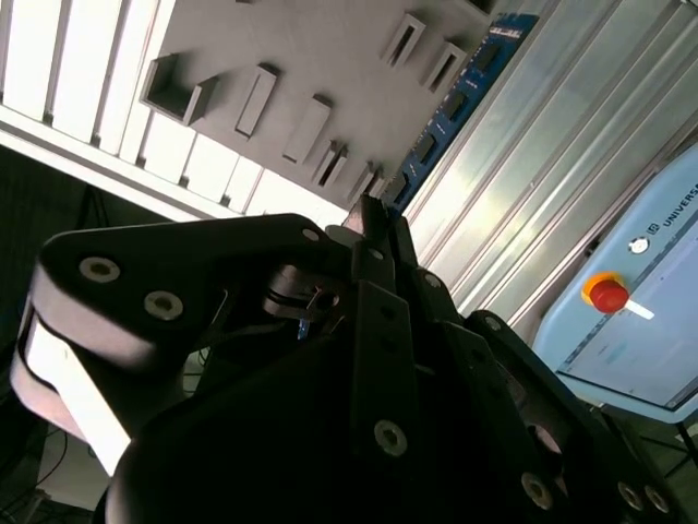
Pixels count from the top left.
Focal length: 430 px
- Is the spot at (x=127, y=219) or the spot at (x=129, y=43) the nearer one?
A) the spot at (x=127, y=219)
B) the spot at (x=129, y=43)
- B
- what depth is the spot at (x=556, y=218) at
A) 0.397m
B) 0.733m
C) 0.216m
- A
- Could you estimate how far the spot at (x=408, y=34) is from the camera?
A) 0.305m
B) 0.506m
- A
